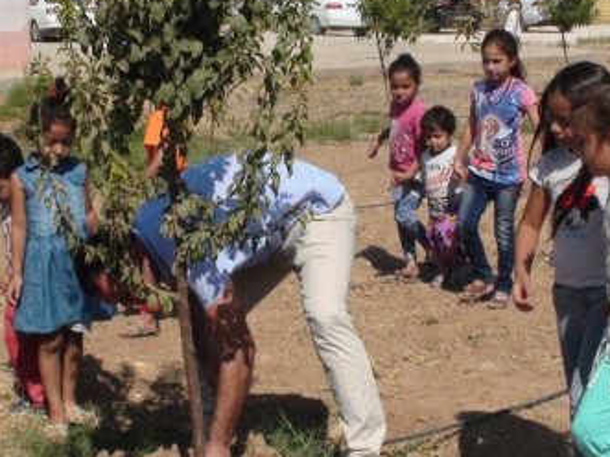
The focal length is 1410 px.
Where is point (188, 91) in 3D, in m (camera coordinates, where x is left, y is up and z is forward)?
(0.35, 0.42, 4.27)

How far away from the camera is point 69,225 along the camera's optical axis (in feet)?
15.1

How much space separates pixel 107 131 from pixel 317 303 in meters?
0.93

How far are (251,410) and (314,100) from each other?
1487 cm

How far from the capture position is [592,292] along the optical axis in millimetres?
4573

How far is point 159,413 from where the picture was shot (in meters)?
6.02

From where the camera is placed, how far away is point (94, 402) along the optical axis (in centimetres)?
616

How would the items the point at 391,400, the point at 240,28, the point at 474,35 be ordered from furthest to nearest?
the point at 474,35 > the point at 391,400 > the point at 240,28

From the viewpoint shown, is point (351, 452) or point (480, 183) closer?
point (351, 452)

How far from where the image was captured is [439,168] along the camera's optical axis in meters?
8.07

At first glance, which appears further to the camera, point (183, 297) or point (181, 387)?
point (181, 387)

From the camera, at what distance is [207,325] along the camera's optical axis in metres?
5.12

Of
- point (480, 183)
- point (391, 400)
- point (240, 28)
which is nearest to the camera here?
point (240, 28)

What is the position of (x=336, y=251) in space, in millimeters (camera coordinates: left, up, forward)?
(-105, -77, 4780)

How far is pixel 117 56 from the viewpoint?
14.3 ft

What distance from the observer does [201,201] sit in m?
4.40

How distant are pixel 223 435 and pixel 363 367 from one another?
0.54 meters

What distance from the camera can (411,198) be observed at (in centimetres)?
829

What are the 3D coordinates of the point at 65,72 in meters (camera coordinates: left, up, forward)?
(0.76, 0.49, 4.45)

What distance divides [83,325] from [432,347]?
205 centimetres

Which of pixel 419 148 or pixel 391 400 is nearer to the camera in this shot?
pixel 391 400

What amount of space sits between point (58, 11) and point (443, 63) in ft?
76.2

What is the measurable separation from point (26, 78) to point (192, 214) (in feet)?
2.18
